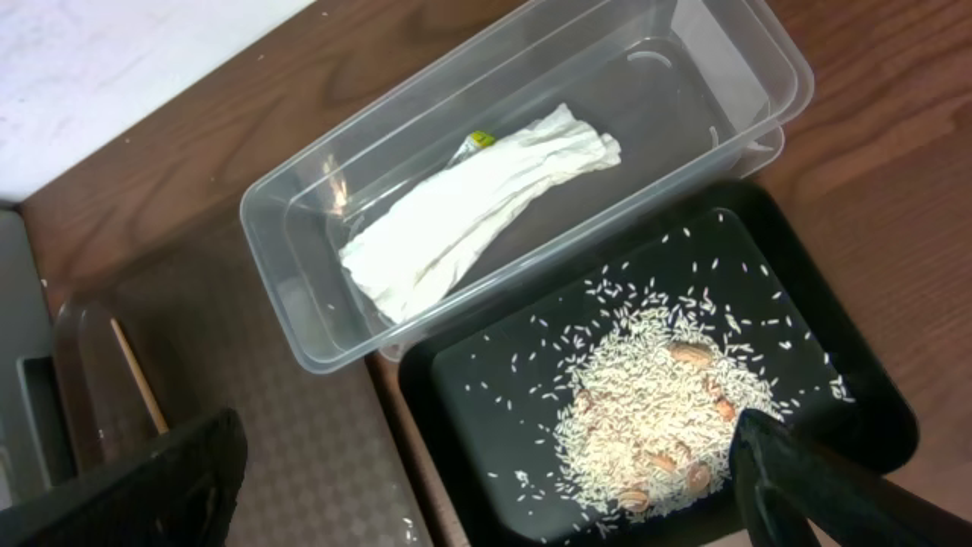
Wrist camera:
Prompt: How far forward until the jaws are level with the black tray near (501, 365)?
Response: The black tray near (501, 365) is 9.1 inches ahead.

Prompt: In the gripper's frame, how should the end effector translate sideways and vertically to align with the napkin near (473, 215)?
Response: The sideways and vertical offset from the gripper's axis to the napkin near (473, 215) is 0.3 inches to the left and 1.4 inches down.

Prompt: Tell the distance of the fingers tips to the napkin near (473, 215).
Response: The fingertips are 10.1 inches from the napkin near (473, 215).

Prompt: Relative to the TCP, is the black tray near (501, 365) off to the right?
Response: yes

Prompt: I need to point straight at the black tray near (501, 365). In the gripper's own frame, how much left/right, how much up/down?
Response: Aligning the claw with the black tray near (501, 365) in the gripper frame takes 0.5 inches to the right and 5.6 inches down.

